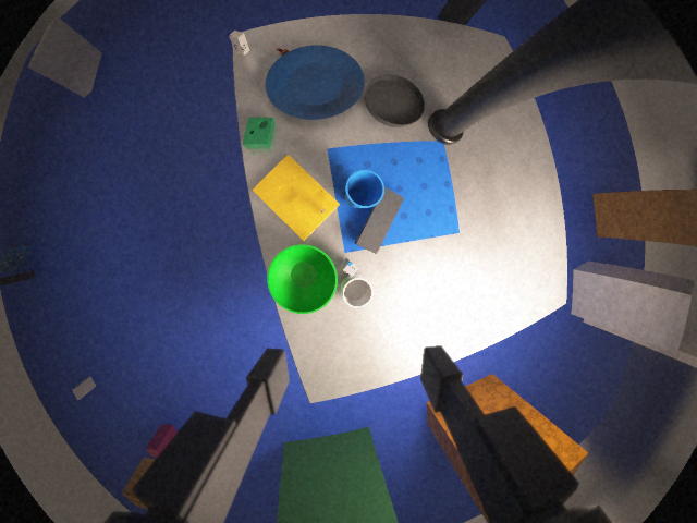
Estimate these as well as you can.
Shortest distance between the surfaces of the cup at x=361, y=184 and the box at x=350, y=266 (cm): 9.8
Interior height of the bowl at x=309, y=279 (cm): 5.5
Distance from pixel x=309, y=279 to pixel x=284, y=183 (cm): 20.1
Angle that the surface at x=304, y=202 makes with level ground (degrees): 0
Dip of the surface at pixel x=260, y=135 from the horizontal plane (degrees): 0
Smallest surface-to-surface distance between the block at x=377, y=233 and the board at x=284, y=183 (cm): 6.3
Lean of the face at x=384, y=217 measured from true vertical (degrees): 90
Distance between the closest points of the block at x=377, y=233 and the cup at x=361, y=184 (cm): 1.5
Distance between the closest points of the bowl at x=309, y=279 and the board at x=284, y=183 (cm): 2.4
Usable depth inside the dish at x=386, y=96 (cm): 1.8
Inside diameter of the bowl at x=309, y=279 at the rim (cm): 12.3
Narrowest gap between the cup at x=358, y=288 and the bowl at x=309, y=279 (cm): 1.7
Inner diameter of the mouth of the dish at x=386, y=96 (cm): 13.6
